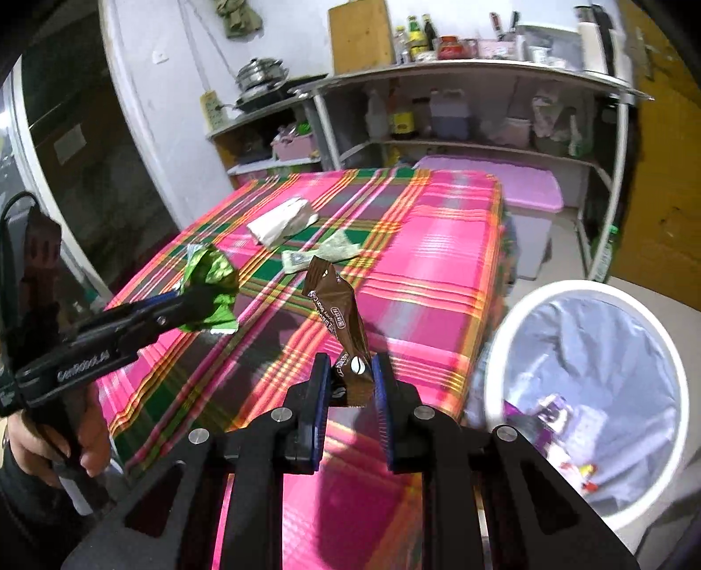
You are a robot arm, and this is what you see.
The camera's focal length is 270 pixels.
Query: Determine whether the spot at pixel [492, 361] is positioned farther from the camera than the spot at pixel [567, 331]. Reply YES or NO.
Result: NO.
Query: Check which of the spot at pixel [306, 121] and the spot at pixel [300, 422] is farther from the camera.
Result: The spot at pixel [306, 121].
Query: Give me the depth of the spot at pixel [243, 442]. Answer in cm.
Result: 6.3 cm.
Query: Need depth of the spot at pixel [525, 104] from the camera. Answer in cm.
Result: 76.7 cm.
Query: depth from camera for the spot at pixel [544, 306]
Answer in cm.
Result: 22.1 cm.
Query: Calculate the distance from the spot at pixel [243, 442] to the spot at pixel [567, 331]. Answer in cm.
Result: 32.5 cm.
Query: Tell me the distance between the spot at pixel [525, 104] and the spot at pixel [492, 361]. Answer in cm.
Result: 117.5 cm.
